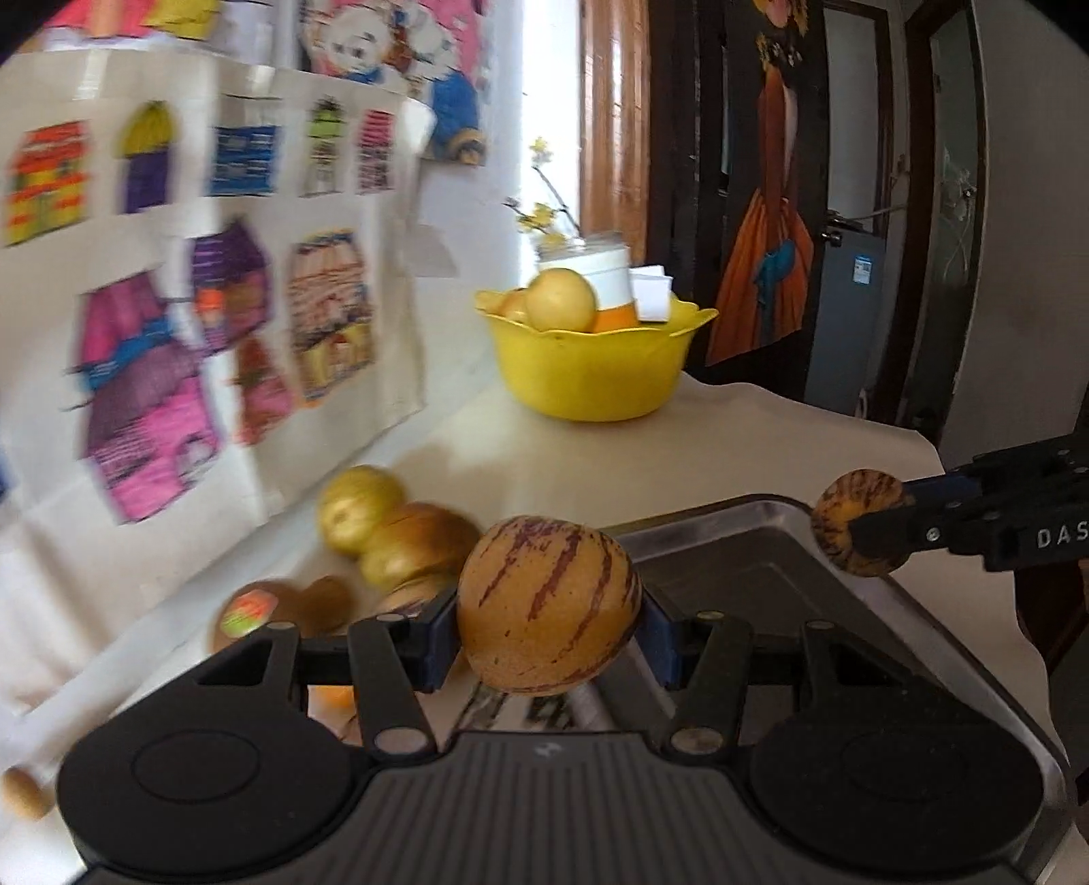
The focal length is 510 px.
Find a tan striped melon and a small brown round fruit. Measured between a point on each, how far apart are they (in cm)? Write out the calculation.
Tan striped melon: pixel (550, 594), depth ~ 12.1 cm
Small brown round fruit: pixel (421, 539), depth ~ 23.6 cm
Gap in the image plane ~ 6.1 cm
Depth gap = 23.6 - 12.1 = 11.5 cm
Total distance = sqrt(gap in the image plane**2 + depth gap**2) = sqrt(6.1**2 + 11.5**2) = 13.0 cm
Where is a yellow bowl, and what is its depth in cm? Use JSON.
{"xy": [572, 376], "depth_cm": 39.5}
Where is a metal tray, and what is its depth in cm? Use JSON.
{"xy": [746, 557], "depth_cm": 29.0}
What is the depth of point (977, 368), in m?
1.06
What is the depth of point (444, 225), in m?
0.39
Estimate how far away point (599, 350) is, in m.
0.37
